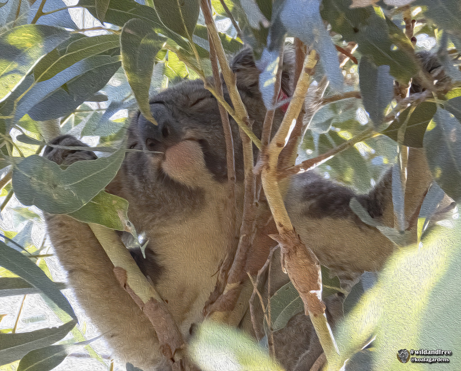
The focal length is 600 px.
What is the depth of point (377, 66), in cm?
55.8
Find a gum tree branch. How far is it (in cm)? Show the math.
Pixel: (286, 232)
Edges: (307, 55), (330, 356)
Apparent size = √((330 - 307)² + (356 - 55)²) = 302 px
True size ≈ 27.6 cm
Depth = focal length × true size / apparent size = 600 × 27.6 / 302 = 54.8 cm
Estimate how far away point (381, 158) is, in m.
0.678
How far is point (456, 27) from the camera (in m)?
0.551
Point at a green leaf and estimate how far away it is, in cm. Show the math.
Pixel: (63, 182)
Edges: (14, 189), (116, 172)
Apparent size = √((116 - 14)² + (189 - 172)²) = 103 px
True size ≈ 9.6 cm
Depth = focal length × true size / apparent size = 600 × 9.6 / 103 = 55.9 cm
